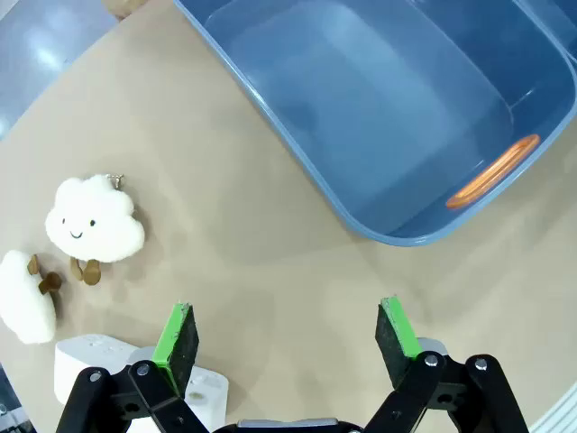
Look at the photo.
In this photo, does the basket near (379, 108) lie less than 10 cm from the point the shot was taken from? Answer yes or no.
no
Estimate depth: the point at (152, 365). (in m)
0.094 m
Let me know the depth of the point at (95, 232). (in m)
0.223 m
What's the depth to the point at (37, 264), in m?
0.238 m
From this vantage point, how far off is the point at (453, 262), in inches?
9.1 in
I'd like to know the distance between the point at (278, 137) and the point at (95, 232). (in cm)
16.3 cm
